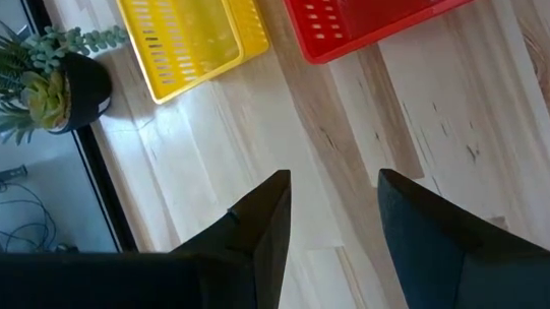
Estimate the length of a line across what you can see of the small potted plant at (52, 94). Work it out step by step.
Physical size ≈ 11.7 cm
Edge pixels: (51, 132), (54, 27)
Apparent size = sqrt((54 - 51)^2 + (132 - 27)^2) = 105 px
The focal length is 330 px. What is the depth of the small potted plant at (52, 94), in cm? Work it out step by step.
Depth = focal length * physical size / apparent size = 330 * 11.7 / 105 = 36.8 cm
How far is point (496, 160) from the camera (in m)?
0.230
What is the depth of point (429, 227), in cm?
7.0
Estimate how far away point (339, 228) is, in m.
0.300
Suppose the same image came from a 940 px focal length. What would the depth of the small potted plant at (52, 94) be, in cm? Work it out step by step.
Depth = focal length * physical size / apparent size = 940 * 11.7 / 105 = 104.7 cm
